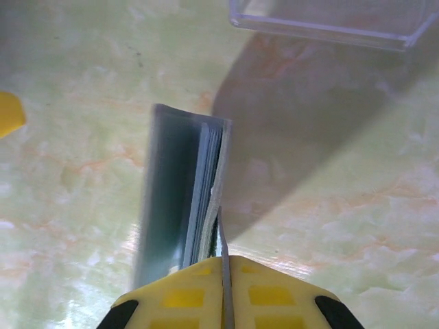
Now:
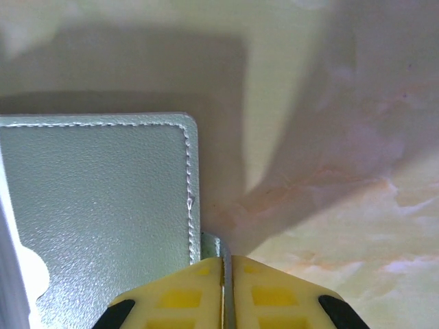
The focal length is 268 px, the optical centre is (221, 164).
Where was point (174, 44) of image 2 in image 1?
[328, 111]
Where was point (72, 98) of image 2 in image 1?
[269, 129]
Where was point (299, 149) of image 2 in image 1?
[386, 174]
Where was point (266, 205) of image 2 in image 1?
[361, 202]
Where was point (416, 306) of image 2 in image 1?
out of view
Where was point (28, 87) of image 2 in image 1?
[249, 121]
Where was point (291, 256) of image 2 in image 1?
[371, 236]
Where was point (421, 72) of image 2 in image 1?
out of view
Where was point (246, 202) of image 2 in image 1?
[350, 199]
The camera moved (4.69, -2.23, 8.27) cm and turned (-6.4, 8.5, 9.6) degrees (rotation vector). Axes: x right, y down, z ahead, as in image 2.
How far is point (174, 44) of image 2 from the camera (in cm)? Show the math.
Match in image 1: (328, 111)
Lens distortion: small
Without the rotation = (328, 111) rotated by (6.4, -8.5, -9.6) degrees = (274, 68)
Shift in x = 274 - 174 = 100 px
Pixels from centre = 274 - 221 = 53 px
Depth = (focal length × move right - pixels from centre × move ahead) / shift = (268 × 4.69 - 53 × 8.27) / 100 = (1256.92 - 438.31) / 100 = 818.61 / 100 = 8.2 cm
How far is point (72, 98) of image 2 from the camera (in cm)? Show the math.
Match in image 1: (269, 129)
Lens distortion: small
Without the rotation = (269, 129) rotated by (6.4, -8.5, -9.6) degrees = (220, 94)
Shift in x = 220 - 72 = 148 px
Pixels from centre = 220 - 221 = -1 px
Depth = (focal length × move right - pixels from centre × move ahead) / shift = (268 × 4.69 - (-1) × 8.27) / 148 = (1256.92 - (-8.27)) / 148 = 1265.19 / 148 = 8.5 cm
